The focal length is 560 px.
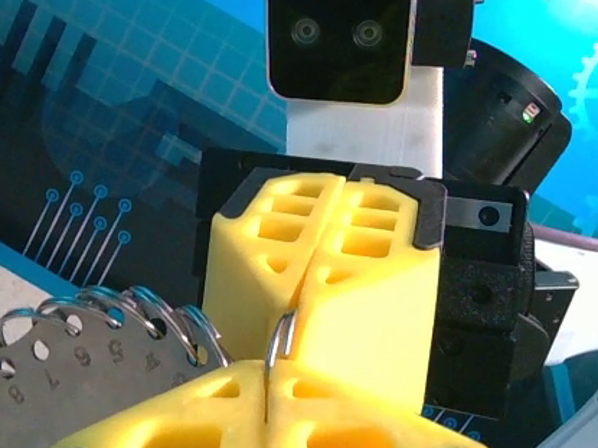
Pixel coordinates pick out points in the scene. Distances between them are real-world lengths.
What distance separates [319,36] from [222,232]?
76mm

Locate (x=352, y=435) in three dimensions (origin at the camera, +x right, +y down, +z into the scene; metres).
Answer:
(0.007, 0.027, 0.073)

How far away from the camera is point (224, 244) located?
0.12 m

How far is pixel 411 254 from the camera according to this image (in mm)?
117

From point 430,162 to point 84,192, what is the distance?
0.63 meters

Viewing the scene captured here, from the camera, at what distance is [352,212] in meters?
0.13

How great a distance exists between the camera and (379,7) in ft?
0.52

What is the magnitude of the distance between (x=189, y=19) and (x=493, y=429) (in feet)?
2.17

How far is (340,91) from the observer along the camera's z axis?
172mm

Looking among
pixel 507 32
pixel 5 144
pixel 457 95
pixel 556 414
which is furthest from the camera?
pixel 556 414

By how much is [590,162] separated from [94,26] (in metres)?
0.62

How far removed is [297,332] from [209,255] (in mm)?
36

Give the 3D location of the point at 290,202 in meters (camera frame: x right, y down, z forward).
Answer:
(-0.002, -0.005, 0.139)

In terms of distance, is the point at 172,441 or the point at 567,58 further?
the point at 567,58

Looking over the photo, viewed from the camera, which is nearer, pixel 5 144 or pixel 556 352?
pixel 556 352

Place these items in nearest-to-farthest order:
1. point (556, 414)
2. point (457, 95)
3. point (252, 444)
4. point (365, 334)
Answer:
1. point (252, 444)
2. point (365, 334)
3. point (457, 95)
4. point (556, 414)

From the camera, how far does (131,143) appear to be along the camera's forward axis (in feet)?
2.29

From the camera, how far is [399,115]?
6.84 inches

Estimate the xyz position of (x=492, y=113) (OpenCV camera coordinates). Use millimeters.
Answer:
(80, -46, 235)

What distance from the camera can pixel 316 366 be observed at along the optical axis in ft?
0.33

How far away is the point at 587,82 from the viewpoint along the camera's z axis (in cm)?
66.1

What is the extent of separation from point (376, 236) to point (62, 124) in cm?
66.9

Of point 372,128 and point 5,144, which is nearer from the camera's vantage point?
point 372,128
